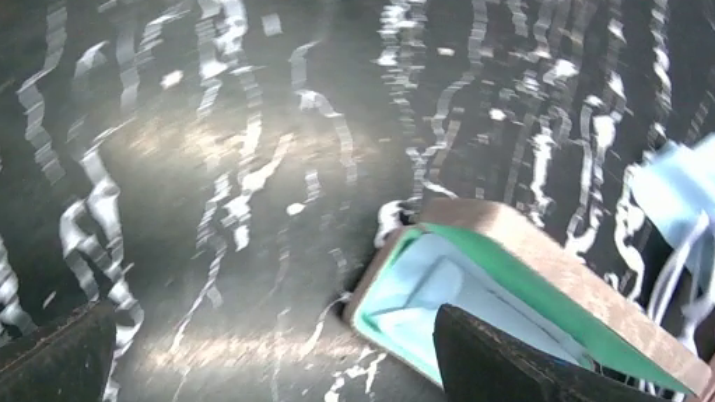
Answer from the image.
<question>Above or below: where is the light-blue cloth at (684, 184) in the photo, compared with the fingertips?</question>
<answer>Above.</answer>
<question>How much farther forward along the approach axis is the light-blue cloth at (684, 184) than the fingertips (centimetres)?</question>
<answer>17.9 cm.</answer>
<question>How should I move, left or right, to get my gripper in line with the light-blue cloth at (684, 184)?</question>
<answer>Right.</answer>
